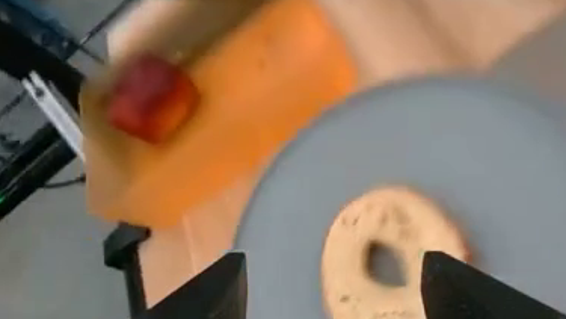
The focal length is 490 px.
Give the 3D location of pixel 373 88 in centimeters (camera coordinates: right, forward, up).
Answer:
(7.0, 37.9, 5.4)

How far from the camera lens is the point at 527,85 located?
0.325 m

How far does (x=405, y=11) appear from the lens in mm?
420

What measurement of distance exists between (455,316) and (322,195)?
28.2 centimetres

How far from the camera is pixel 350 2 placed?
1.516 ft

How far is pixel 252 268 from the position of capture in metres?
0.371

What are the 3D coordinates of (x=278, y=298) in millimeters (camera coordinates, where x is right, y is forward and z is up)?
(-3, 350, -100)

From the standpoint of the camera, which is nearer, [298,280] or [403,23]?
[298,280]

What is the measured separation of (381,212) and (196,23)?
300 mm

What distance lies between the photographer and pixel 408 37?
0.405m

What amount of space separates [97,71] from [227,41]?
0.481 ft

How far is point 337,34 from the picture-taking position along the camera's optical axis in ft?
1.486

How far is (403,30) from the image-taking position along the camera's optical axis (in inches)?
16.19

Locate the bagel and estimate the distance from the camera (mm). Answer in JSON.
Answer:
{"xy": [387, 271], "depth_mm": 308}

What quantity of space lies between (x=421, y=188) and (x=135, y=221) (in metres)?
0.248

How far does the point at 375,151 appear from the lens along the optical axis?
1.181ft

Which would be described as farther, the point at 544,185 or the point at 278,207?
the point at 278,207

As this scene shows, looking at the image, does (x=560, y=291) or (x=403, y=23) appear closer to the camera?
(x=560, y=291)
